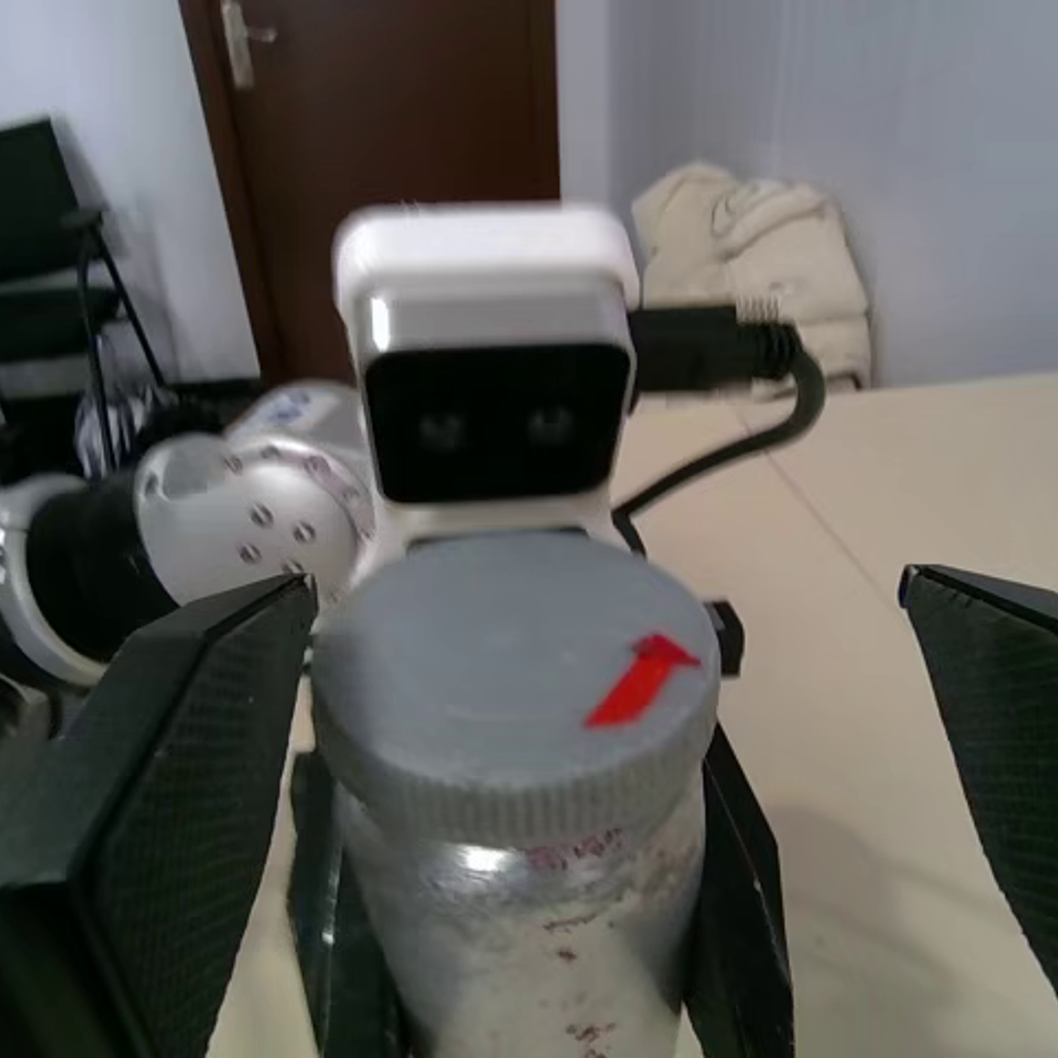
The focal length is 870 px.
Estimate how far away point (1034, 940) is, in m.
0.08
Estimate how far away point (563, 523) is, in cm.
14.8
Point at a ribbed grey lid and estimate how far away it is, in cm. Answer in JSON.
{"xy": [463, 671], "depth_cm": 8.1}
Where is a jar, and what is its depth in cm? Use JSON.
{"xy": [519, 805], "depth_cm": 7.0}
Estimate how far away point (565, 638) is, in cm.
8.4
